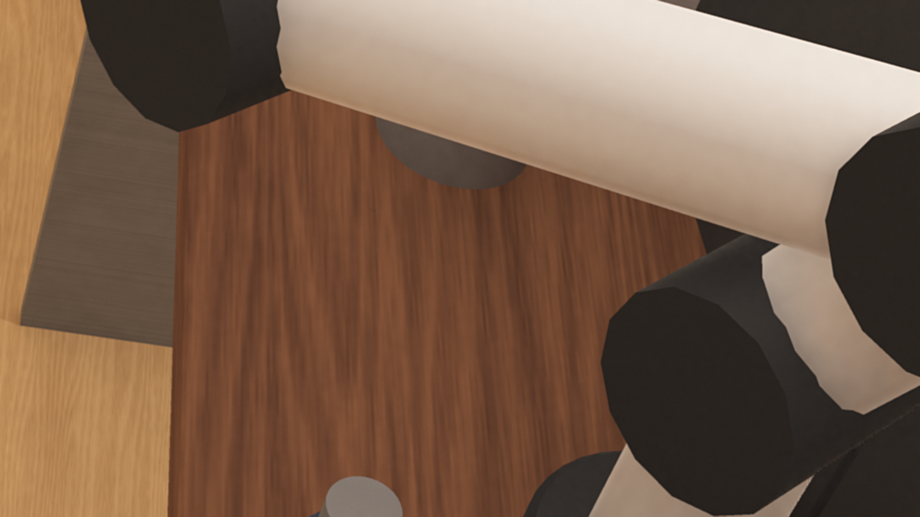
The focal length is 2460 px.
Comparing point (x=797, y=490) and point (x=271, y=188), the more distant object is point (x=271, y=188).
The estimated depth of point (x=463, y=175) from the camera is 4 feet.
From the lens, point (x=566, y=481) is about 4 feet away.
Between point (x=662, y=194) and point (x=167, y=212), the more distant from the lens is point (x=167, y=212).
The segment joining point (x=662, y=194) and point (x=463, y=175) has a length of 1 foot.
